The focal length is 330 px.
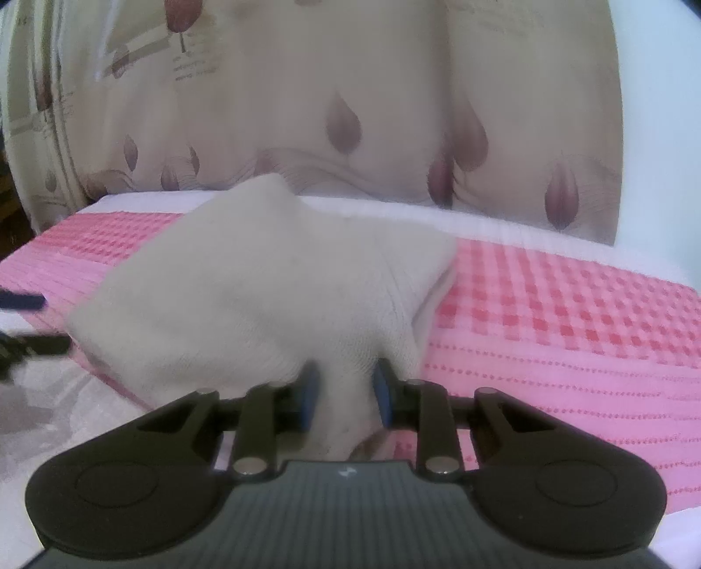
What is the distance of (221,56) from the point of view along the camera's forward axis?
37.7cm

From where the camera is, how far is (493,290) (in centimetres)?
26.8

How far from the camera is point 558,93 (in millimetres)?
273

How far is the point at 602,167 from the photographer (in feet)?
1.005

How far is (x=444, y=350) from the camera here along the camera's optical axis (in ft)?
0.692

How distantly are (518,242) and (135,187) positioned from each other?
779 mm

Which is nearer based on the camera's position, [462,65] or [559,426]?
[559,426]

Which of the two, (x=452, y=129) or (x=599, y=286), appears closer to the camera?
(x=599, y=286)

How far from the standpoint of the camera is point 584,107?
27.2 centimetres

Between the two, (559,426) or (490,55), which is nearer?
(559,426)

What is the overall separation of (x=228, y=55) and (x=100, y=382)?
481mm

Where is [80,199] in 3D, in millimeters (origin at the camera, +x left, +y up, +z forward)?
(733, 258, 624)

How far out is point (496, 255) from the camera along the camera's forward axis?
0.319 m

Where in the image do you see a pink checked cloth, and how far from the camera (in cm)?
[570,314], 23.6 cm

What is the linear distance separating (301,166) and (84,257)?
36.3 centimetres

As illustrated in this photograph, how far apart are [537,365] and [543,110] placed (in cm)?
29.6

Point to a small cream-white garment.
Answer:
(245, 298)

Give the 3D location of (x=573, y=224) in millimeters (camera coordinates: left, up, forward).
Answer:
(-300, 97, 366)

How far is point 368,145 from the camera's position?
16.52 inches
